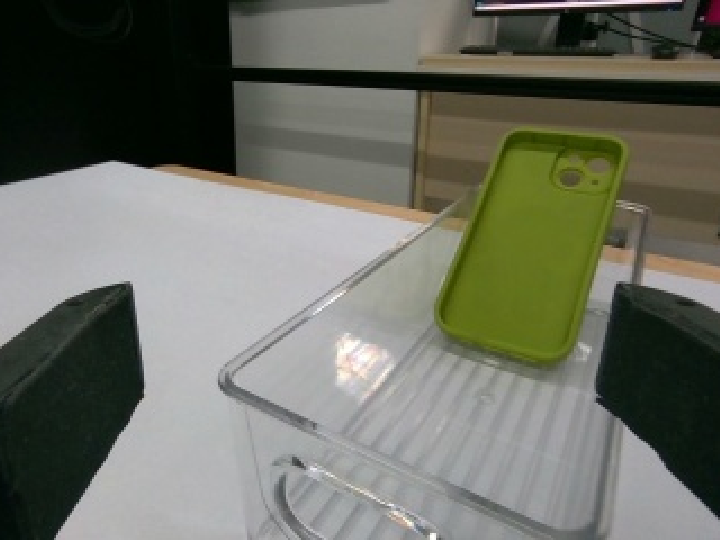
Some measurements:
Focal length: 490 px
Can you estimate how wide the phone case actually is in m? ~0.073 m
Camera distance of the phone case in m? ~0.277 m
